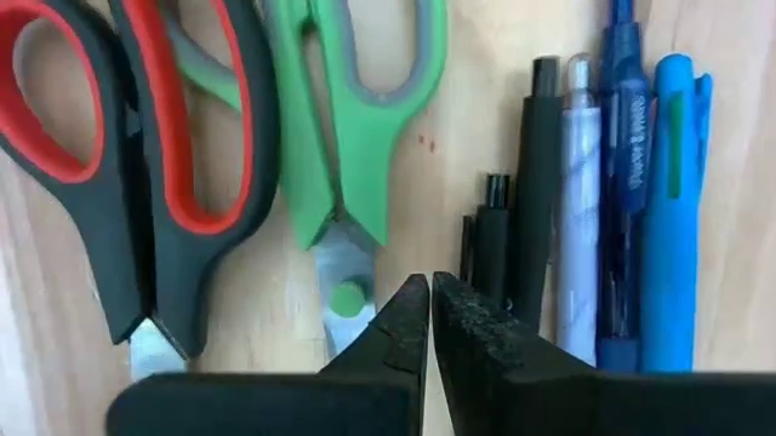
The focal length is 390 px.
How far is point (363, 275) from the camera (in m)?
0.112
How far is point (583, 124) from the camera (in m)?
0.105
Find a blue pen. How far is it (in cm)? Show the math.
Position in the image: (669, 260)
Opposite edges: (646, 211), (697, 215)
Span in the image = √((697 − 646)² + (215 − 211)²) = 51 px
Real span ≈ 1.4 cm
Distance from the camera = focal length × real span ÷ span in the image = 390 × 1.4 ÷ 51 = 10.7 cm
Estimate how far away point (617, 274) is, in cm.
11.4
